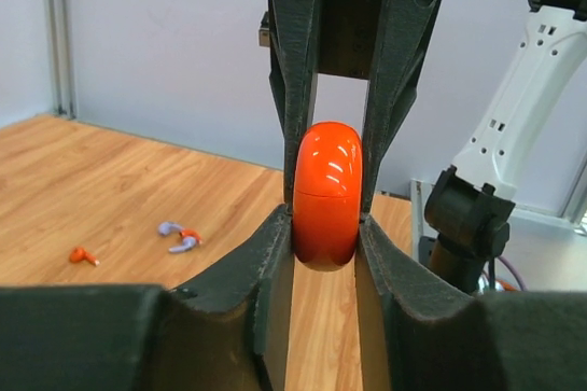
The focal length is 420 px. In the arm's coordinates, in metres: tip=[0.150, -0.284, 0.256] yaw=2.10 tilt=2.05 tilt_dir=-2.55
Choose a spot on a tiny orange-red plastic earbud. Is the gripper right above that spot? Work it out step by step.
Tiny orange-red plastic earbud: at (327, 183)
Going straight down, the gripper lands at: (324, 217)
Offset right in the image ≈ -0.002 m
Offset up in the image ≈ -0.025 m (measured in the arm's xy plane; from this camera angle, the point appears above the landing spot)
Image right, in the arm's axes = (cos(yaw), sin(yaw)) = (cos(2.10), sin(2.10)) = (-0.505, 0.863)
Image up, in the arm's axes = (-sin(yaw), cos(yaw)) = (-0.863, -0.505)
Move = offset right × image right + offset up × image up = -0.002 × (-0.505, 0.863) + (-0.025) × (-0.863, -0.505) = (0.023, 0.011) m
New position = tip + move = (0.150, -0.284) + (0.023, 0.011) = (0.173, -0.273) m
Distance to move = √(0.023² + 0.011²) = 0.025 m
Lined up (within 0.02 m)? 0.025 ≥ 0.02, so no
